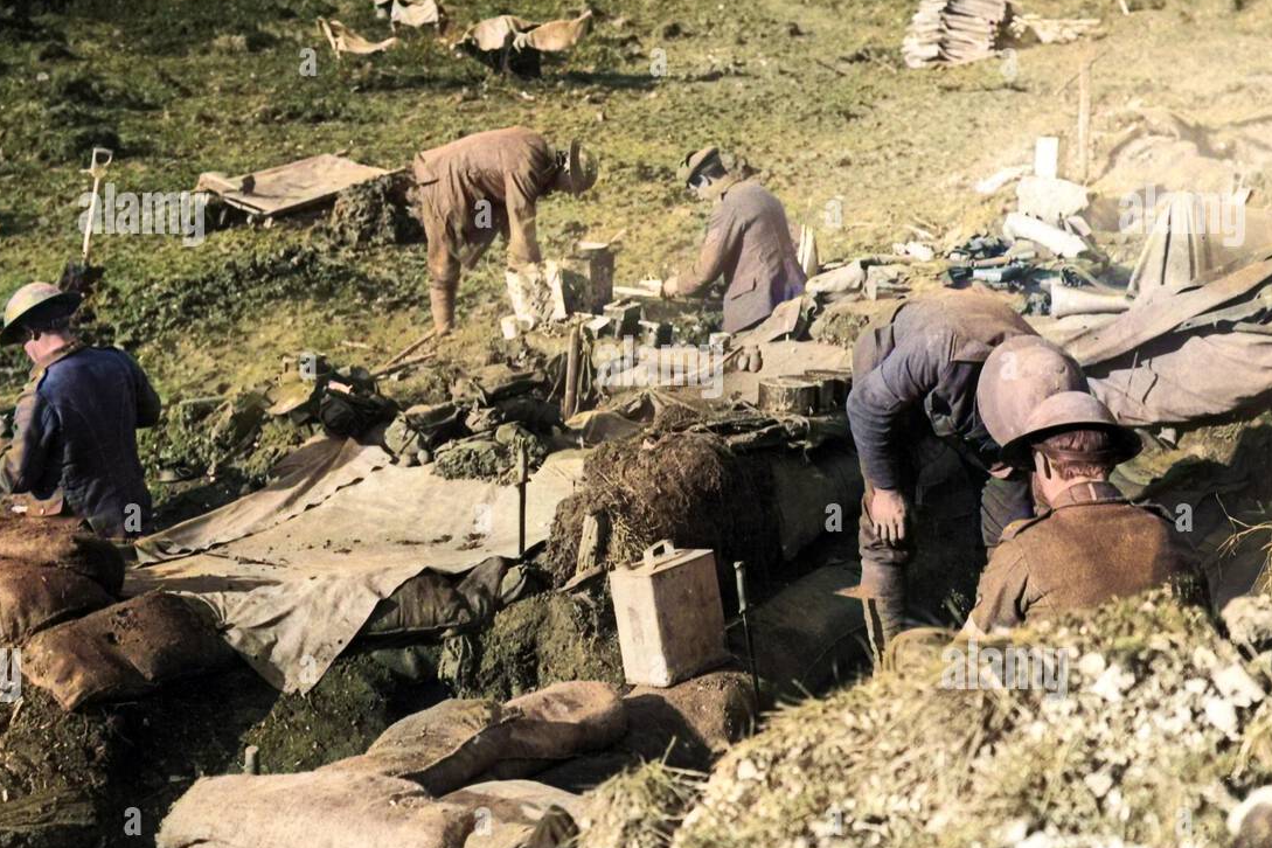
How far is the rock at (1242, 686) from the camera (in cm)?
433.6
